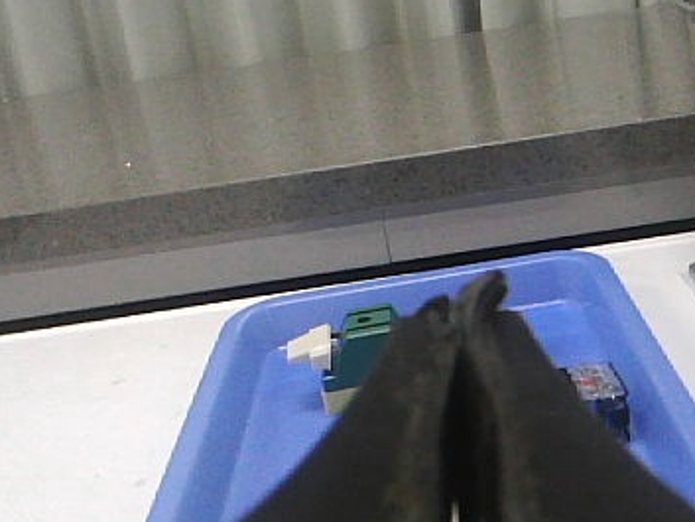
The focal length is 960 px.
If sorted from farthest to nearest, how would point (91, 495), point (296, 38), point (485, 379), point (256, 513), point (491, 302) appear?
point (296, 38)
point (91, 495)
point (491, 302)
point (485, 379)
point (256, 513)

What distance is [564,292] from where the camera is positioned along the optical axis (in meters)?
0.657

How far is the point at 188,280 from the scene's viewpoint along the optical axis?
0.796 metres

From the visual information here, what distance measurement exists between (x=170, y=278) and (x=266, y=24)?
23.90 inches

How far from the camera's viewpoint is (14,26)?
1.312 meters

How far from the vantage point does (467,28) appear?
1286 mm

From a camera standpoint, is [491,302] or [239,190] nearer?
[491,302]

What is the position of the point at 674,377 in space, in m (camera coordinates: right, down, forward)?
(0.166, 0.060, 0.488)

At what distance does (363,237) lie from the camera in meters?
0.770

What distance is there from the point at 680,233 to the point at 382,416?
0.702 meters

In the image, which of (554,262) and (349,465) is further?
(554,262)

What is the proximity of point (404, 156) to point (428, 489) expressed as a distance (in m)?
0.667

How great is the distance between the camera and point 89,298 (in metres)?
0.809

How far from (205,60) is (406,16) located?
0.938 ft

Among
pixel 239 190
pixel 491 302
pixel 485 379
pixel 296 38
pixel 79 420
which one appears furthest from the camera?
pixel 296 38

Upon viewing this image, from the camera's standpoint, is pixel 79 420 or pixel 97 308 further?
pixel 97 308

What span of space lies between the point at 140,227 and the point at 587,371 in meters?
0.402

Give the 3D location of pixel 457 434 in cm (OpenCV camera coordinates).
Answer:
(1.2, 1.9, 10.8)

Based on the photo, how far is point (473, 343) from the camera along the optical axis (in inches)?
4.32

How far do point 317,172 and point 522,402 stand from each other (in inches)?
25.99

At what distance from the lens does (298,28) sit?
4.373 feet

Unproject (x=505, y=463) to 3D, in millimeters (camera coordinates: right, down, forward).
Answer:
(14, 17, 85)

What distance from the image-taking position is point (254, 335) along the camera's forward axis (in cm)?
66.5
